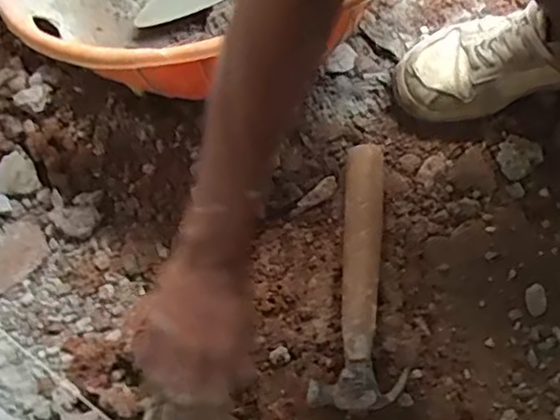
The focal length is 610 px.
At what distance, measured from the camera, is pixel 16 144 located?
2.251ft

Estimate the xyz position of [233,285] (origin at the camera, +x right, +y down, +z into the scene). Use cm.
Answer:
(-3.8, 6.1, 50.5)

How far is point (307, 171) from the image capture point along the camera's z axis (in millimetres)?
673

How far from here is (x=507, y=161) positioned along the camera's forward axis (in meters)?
0.663

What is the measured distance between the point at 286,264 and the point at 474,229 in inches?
8.04

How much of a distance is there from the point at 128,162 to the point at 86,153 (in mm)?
49

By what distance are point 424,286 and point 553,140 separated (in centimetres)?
22.0

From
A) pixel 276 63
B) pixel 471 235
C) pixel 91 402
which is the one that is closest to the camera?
pixel 276 63

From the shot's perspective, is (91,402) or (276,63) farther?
(91,402)

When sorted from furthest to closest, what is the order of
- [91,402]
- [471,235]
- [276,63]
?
[471,235]
[91,402]
[276,63]

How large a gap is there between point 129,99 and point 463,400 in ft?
1.566

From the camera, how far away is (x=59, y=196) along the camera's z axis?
2.272ft

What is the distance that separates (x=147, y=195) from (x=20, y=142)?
0.154 metres

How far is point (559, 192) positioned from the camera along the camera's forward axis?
2.159ft

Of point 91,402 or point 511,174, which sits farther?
point 511,174

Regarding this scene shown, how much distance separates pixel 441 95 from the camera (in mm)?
655

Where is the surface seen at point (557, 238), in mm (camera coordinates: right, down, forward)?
(293, 30, 646)

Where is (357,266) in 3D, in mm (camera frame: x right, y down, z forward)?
(76, 56, 609)

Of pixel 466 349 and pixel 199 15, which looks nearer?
pixel 466 349

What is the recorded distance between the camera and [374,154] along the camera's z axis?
645mm

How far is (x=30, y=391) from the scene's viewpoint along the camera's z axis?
24.19 inches

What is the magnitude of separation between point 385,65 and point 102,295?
1.346 ft

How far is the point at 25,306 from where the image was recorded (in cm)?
65.1
